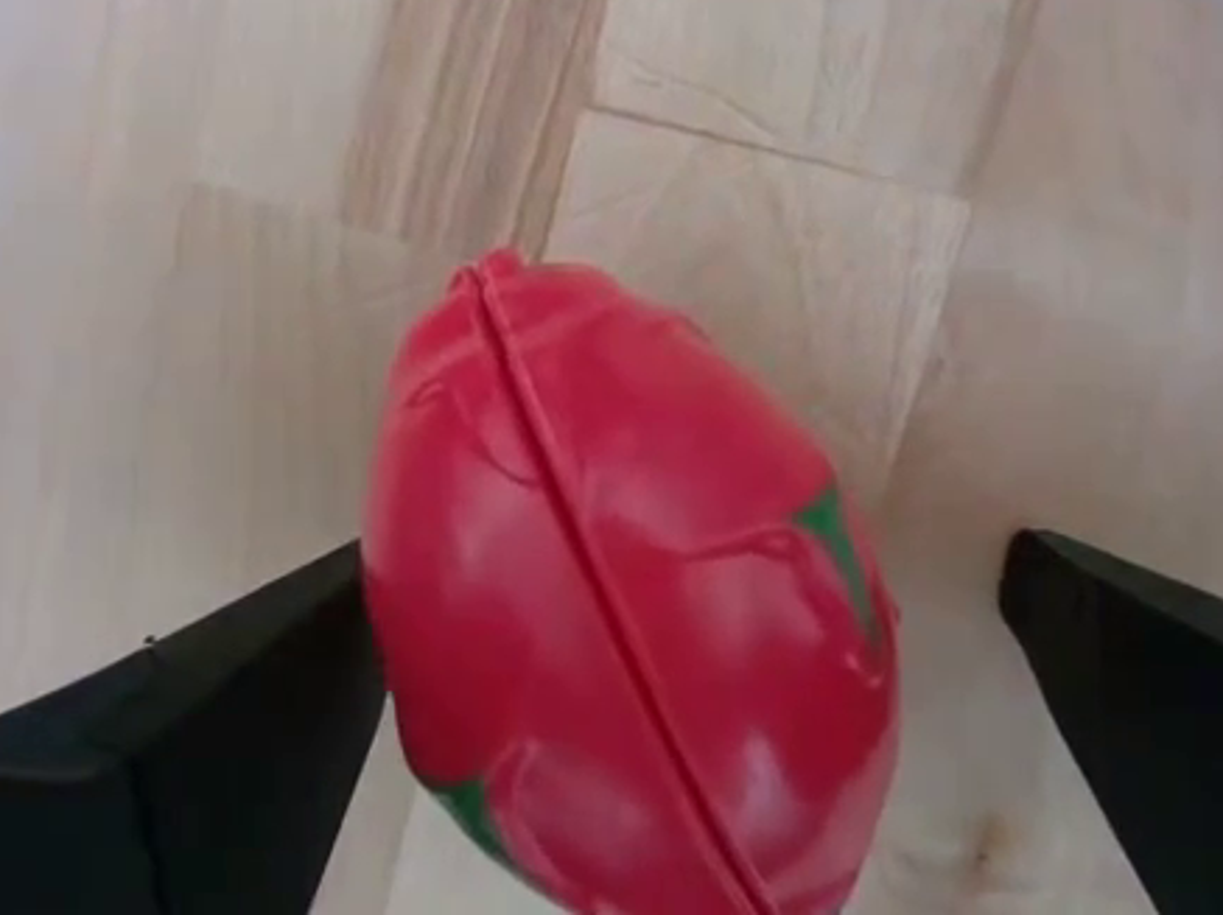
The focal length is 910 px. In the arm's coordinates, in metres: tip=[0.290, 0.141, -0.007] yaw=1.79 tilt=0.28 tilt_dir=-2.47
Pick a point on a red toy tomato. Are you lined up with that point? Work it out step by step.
Red toy tomato: pixel (625, 664)
Where the gripper would land: (708, 570)
Gap right in the picture ≈ -0.005 m
Gap up in the picture ≈ 0.005 m, ignoring height (the point only appears below the landing spot because of the viewpoint)
Picture right, in the arm's axes = (cos(yaw), sin(yaw)) = (cos(1.79), sin(1.79)) = (-0.217, 0.976)
Picture up, in the arm's axes = (-sin(yaw), cos(yaw)) = (-0.976, -0.217)
Move = gap right × picture right + gap up × picture up = -0.005 × (-0.217, 0.976) + 0.005 × (-0.976, -0.217) = (-0.004, -0.006) m
New position = tip + move = (0.290, 0.141) + (-0.004, -0.006) = (0.286, 0.135) m
Length of the move = √((-0.004)² + (-0.006)²) = 0.007 m
Lined up (within 0.02 m)? 0.007 < 0.02, so yes
